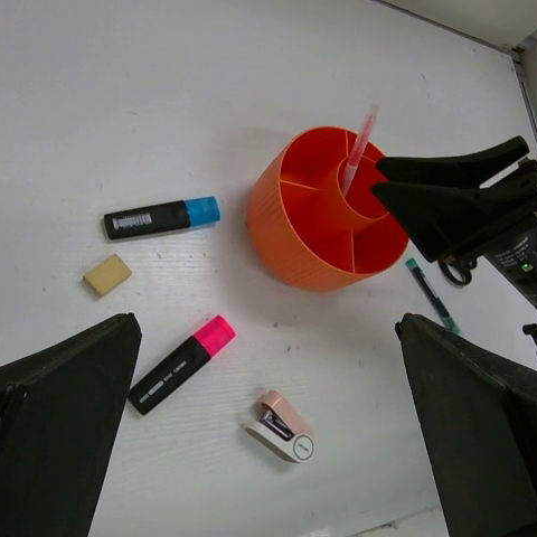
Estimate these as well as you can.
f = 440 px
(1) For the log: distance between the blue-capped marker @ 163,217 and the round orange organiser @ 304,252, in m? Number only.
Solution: 0.133
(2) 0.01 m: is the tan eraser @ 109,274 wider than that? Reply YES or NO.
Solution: YES
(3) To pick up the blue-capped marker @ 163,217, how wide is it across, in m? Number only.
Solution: 0.027
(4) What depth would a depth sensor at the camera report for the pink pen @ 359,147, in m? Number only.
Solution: 0.363
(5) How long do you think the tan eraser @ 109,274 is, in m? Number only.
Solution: 0.034
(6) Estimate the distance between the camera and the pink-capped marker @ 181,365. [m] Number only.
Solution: 0.368
